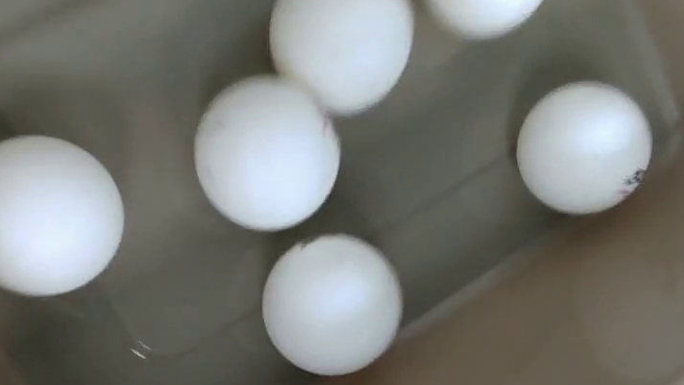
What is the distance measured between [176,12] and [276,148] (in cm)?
5.7

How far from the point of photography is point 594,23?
0.311 m

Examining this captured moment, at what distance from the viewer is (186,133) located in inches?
9.99

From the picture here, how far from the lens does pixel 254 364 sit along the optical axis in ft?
0.847

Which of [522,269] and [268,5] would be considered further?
[522,269]

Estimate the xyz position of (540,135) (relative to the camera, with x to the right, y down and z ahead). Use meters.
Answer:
(0.062, -0.018, 0.278)

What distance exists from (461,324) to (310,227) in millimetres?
58

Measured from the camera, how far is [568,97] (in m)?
0.278

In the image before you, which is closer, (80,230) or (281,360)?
(80,230)

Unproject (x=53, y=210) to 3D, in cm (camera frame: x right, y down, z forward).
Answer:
(-6.9, 0.4, 20.5)

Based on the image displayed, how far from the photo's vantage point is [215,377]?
25.3 cm

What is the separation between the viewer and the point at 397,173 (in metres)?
0.279

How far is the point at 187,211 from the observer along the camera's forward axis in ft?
0.828

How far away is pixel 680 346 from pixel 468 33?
0.115 m

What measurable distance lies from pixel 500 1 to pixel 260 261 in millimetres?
104

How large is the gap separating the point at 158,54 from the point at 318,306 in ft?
0.282

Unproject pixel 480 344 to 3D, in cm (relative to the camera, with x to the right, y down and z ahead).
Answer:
(4.2, 4.5, 25.9)

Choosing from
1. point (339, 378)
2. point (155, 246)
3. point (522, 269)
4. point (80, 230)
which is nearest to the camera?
point (80, 230)

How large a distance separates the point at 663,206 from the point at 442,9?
0.329ft

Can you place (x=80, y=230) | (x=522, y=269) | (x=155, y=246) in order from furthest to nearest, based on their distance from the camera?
(x=522, y=269)
(x=155, y=246)
(x=80, y=230)

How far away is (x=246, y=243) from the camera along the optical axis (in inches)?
10.16

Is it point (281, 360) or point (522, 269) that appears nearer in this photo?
point (281, 360)

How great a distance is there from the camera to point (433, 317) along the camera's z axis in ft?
0.923
